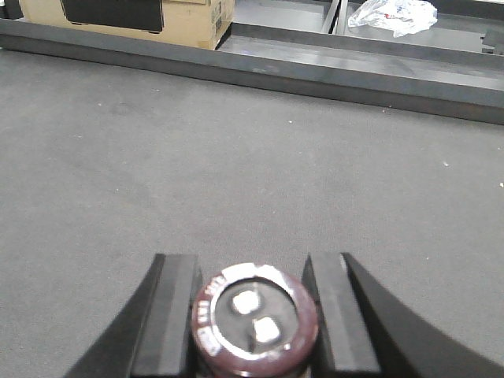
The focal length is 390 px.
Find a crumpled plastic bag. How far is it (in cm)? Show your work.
Pixel: (393, 14)
Opposite edges: (348, 18), (436, 18)
Size in pixels = 436 - 348 = 88 px
Actual size ≈ 32.1 cm
Depth = focal length · actual size / size in pixels = 390 · 32.1 / 88 = 142.3 cm
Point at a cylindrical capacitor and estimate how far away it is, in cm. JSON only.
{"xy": [253, 319], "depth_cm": 8.9}
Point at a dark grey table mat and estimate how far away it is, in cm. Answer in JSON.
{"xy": [237, 157], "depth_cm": 71.5}
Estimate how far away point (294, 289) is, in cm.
9.5
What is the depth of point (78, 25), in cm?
92.7
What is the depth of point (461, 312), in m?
0.504
